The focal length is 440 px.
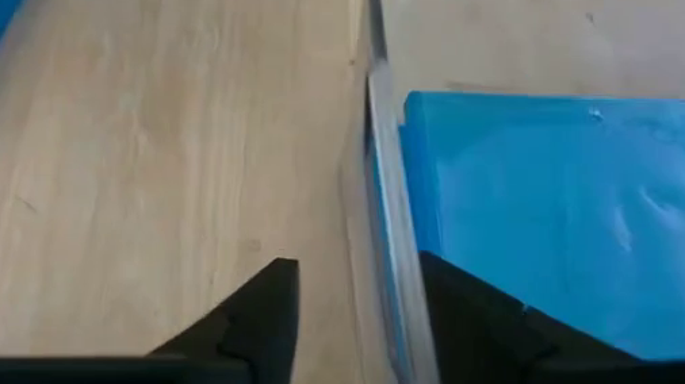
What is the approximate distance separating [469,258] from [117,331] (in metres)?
0.130

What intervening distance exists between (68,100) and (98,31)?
38 millimetres

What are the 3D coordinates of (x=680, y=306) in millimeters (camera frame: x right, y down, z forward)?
(118, 40, 160)

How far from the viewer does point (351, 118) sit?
0.202 m

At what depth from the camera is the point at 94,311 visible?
6.15 inches

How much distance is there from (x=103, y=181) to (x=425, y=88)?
0.150m

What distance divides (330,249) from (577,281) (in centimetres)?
8.9

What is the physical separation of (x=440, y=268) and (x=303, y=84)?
0.133m

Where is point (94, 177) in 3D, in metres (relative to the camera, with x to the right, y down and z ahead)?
(-0.102, -0.006, 0.173)

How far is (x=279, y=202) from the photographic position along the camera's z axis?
182 mm

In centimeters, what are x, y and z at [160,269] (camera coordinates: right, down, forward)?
(-7.0, 3.0, 16.5)

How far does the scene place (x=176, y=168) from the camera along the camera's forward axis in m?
0.180

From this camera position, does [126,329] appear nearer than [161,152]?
Yes

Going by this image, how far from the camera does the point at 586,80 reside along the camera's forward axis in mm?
231

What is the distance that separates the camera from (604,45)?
242 millimetres

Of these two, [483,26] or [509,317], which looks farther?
[483,26]

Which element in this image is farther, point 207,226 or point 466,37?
point 466,37

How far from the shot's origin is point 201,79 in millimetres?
197

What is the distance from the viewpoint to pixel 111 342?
6.06 inches

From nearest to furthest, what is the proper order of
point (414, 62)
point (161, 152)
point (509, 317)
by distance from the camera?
1. point (509, 317)
2. point (161, 152)
3. point (414, 62)

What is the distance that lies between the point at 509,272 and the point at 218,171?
0.390ft

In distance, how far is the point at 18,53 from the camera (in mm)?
187

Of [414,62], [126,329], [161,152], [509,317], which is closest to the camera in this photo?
[509,317]
